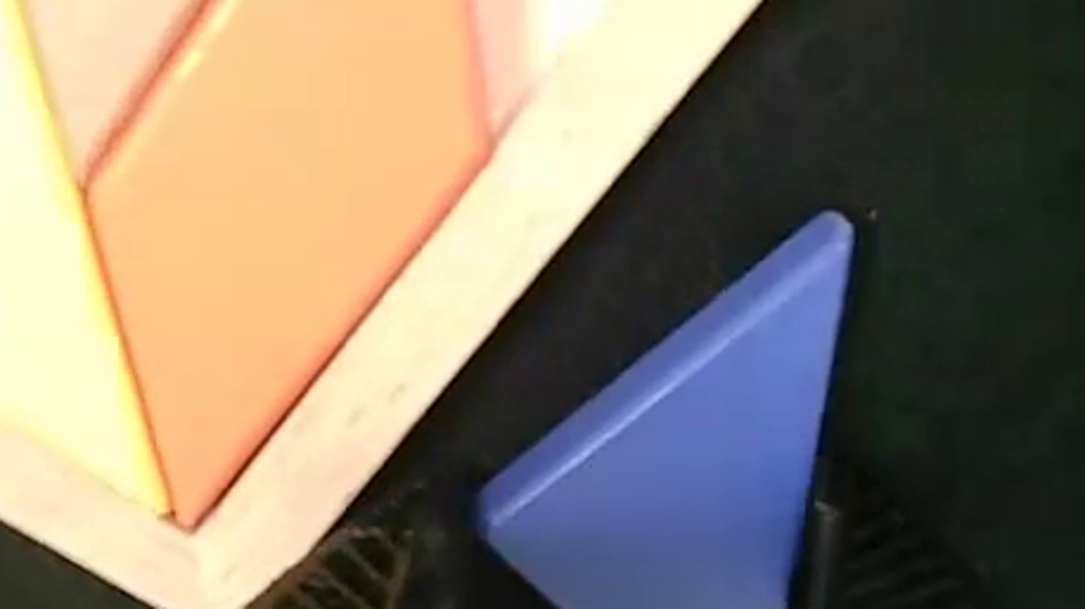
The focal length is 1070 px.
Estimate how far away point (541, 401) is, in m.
0.11
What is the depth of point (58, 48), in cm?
9.5
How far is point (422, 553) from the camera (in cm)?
11.1
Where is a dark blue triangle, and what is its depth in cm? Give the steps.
Position in the image: (690, 494)
Edges: (533, 444), (814, 498)
Size in pixels = √((814 - 533)² + (498 - 444)²) = 286 px
Actual size ≈ 3.1 cm
Distance = focal length · actual size / size in pixels = 1070 · 3.1 / 286 = 11.6 cm
